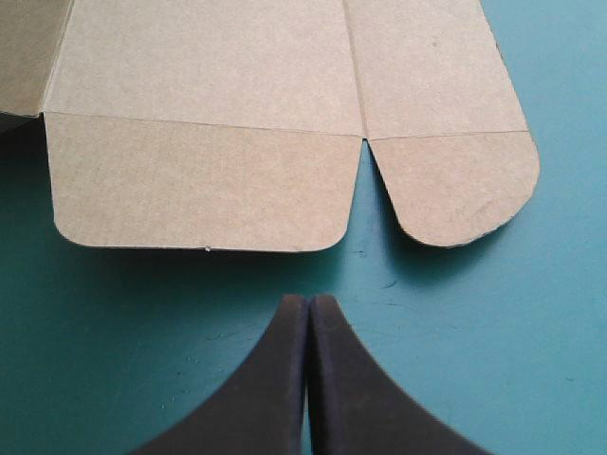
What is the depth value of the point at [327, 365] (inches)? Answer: 3.3 in
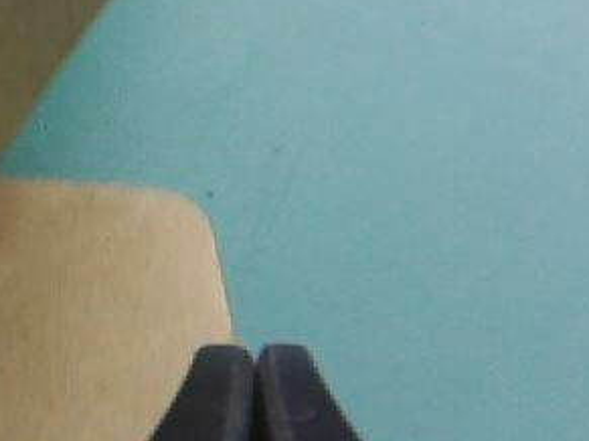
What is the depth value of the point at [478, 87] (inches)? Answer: 17.4 in
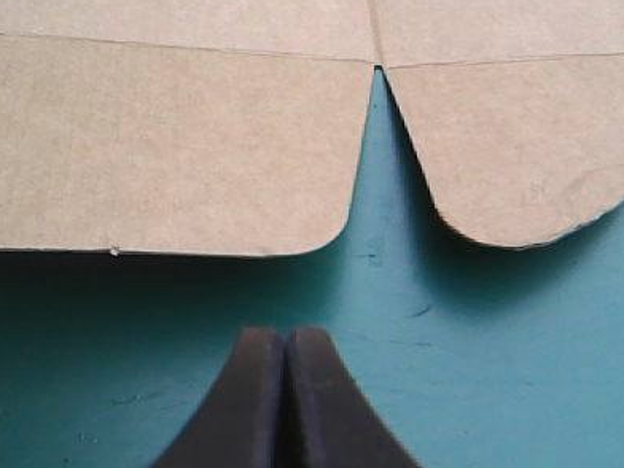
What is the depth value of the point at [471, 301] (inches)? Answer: 9.4 in
